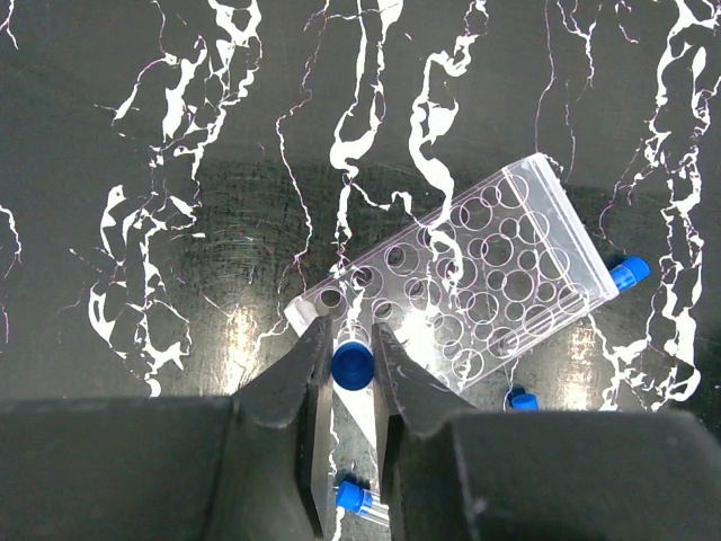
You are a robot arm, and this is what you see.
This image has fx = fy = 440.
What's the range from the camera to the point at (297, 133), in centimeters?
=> That's 22.0 cm.
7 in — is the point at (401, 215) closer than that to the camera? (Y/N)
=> N
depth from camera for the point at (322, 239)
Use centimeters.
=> About 22.4 cm.
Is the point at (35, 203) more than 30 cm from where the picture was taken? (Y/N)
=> N
